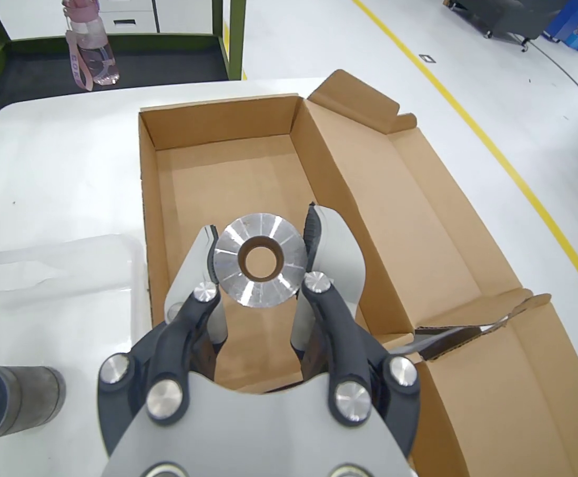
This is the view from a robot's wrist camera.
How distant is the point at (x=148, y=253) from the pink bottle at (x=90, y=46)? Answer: 704 mm
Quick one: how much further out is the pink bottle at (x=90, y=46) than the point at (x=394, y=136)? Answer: 86 mm
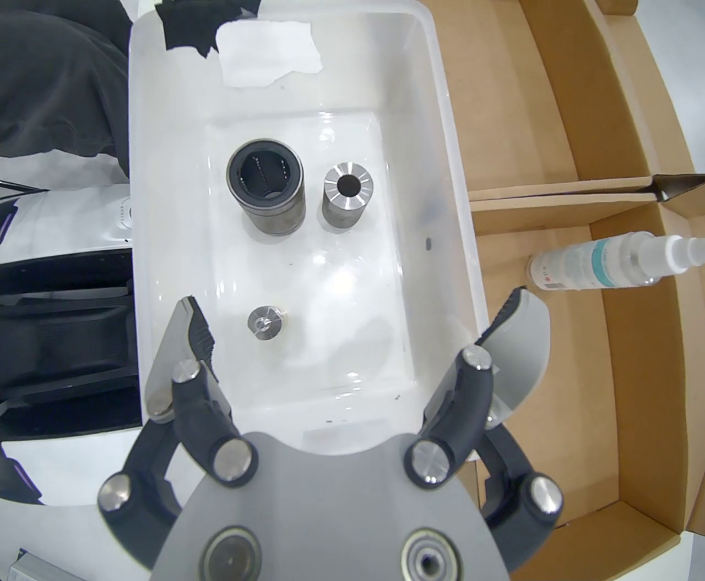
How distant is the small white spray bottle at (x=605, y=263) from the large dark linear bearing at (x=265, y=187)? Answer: 278 mm
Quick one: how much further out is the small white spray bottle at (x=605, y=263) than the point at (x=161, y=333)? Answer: 34 mm
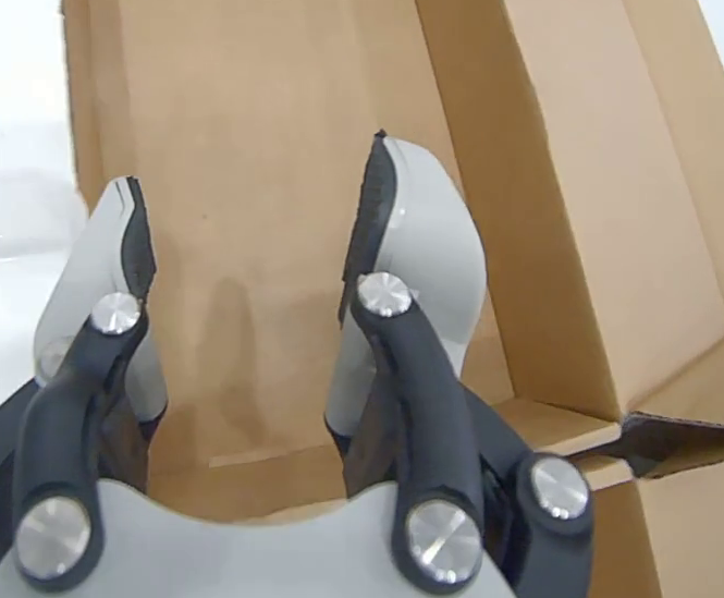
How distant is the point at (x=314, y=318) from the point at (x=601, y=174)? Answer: 168 mm
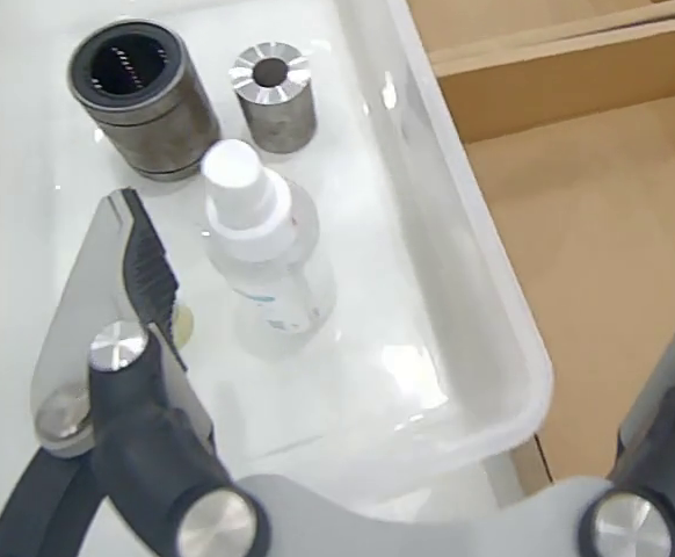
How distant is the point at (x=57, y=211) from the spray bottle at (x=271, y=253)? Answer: 175 mm
